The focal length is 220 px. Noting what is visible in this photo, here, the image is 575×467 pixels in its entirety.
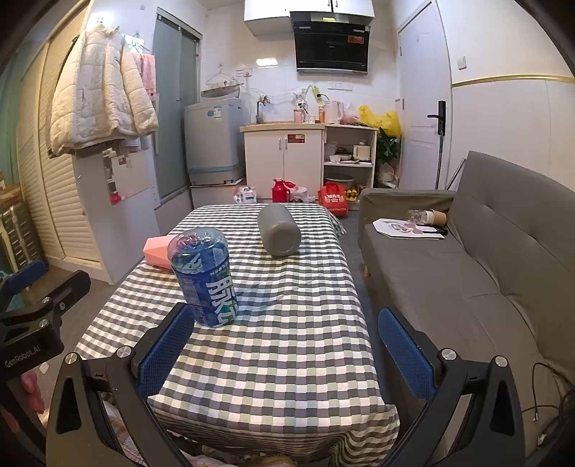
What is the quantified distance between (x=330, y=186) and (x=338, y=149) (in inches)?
18.91

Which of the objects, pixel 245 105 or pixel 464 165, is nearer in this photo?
pixel 464 165

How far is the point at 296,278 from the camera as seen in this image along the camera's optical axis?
343 mm

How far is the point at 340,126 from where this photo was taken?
178.6cm

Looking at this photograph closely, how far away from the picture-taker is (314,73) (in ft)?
5.982

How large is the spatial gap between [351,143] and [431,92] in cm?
99.1

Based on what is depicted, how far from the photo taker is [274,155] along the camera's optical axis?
190.9 cm

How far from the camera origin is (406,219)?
1.050m

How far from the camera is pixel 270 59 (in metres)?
1.781

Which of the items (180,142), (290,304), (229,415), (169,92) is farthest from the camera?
(180,142)

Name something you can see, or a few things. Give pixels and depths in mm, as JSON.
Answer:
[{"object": "grey cup", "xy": [279, 230], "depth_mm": 377}, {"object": "grey sofa", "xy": [467, 269], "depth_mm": 655}, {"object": "blue plastic container", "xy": [205, 277], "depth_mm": 224}]

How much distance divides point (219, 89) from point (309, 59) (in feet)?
3.338

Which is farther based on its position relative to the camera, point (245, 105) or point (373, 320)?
point (245, 105)

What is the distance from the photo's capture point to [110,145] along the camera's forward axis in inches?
36.57

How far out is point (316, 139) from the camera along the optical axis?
1.806 metres

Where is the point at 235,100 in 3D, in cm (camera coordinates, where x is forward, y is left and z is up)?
(178.8, 50.0, 136.0)

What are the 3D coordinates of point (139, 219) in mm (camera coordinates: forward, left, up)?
(1338, 1062, 161)

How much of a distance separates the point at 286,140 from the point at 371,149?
827 millimetres
